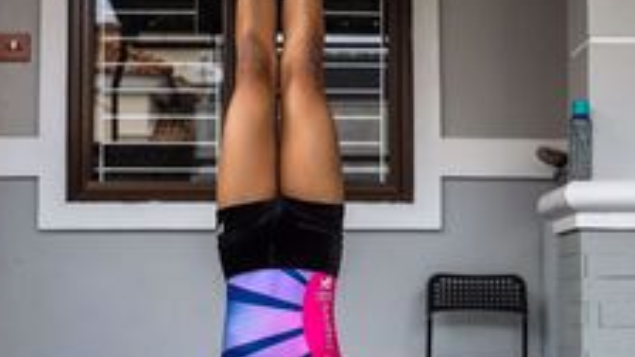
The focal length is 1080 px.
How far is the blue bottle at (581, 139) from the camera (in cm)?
398.6
